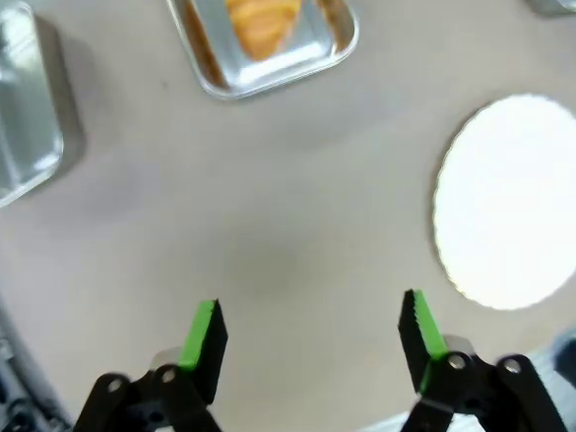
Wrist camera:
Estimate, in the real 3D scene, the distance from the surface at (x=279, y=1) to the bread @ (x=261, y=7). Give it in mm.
15 mm.
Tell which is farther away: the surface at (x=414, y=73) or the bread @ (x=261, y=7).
The surface at (x=414, y=73).
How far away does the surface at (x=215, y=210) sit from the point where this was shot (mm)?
322 mm.
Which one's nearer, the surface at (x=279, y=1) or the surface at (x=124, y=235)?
The surface at (x=279, y=1).
